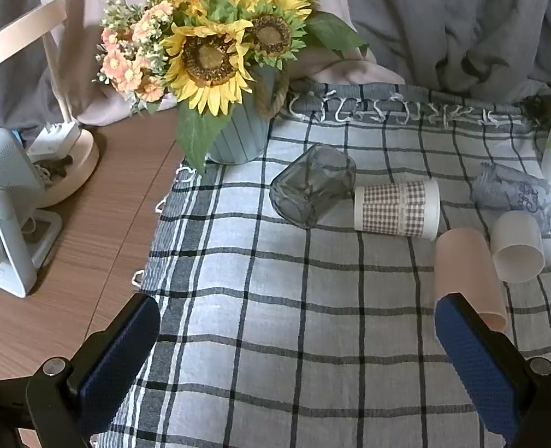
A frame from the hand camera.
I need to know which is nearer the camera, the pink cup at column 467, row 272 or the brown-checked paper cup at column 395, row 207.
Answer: The pink cup.
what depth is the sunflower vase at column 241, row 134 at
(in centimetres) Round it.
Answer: 43 centimetres.
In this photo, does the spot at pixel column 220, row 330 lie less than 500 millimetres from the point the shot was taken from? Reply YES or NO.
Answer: YES.
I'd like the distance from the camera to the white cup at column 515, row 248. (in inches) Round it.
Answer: 11 inches.
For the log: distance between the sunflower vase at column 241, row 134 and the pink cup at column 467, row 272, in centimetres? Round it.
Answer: 32 centimetres.
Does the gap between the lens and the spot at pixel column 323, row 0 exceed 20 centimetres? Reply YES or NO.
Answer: YES.
